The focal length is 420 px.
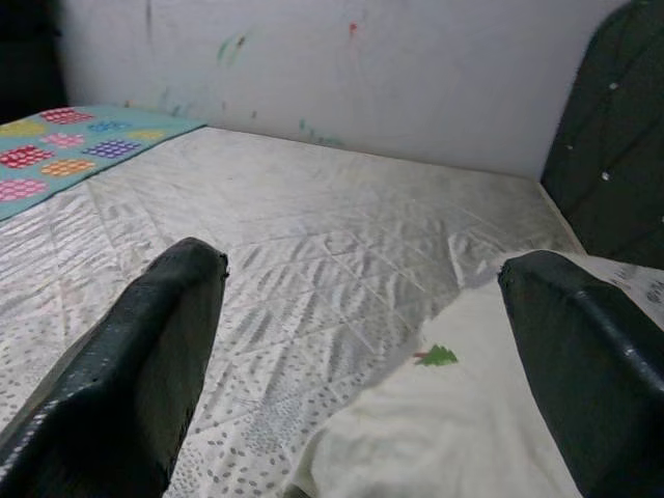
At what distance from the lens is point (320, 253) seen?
840 millimetres

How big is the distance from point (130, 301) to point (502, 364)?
41.5 cm

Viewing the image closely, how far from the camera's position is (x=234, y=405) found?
51.6 centimetres

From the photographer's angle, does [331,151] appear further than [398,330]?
Yes

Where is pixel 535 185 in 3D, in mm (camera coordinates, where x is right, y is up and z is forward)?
(612, 175, 1268)

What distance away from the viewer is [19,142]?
3.848ft

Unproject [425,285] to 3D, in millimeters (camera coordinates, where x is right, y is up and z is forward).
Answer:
(173, -78, 780)

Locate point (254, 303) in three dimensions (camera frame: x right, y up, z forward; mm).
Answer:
(-125, -97, 688)

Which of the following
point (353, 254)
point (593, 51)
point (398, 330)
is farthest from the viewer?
point (593, 51)

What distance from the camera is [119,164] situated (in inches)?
44.49

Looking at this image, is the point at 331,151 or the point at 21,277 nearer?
the point at 21,277

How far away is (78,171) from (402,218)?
2.665 feet

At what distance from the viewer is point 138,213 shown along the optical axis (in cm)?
91.6

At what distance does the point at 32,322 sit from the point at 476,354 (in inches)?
23.72

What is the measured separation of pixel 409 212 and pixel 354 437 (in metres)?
0.711

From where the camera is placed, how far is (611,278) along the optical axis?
0.561 meters

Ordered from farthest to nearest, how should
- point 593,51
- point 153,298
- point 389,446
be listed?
point 593,51 → point 389,446 → point 153,298

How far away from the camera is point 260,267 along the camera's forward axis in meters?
0.780

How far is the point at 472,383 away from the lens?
0.404 meters

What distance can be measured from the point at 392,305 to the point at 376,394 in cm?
29.1

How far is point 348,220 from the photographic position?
3.206 feet

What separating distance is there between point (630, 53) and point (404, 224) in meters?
0.608
